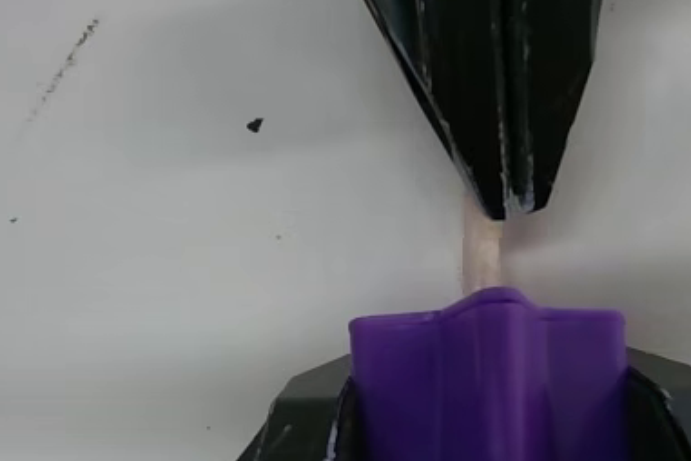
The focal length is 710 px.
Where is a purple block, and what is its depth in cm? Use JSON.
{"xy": [492, 392], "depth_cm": 7.6}
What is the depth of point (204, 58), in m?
0.112
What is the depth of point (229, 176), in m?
0.108
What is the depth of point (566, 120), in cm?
8.2
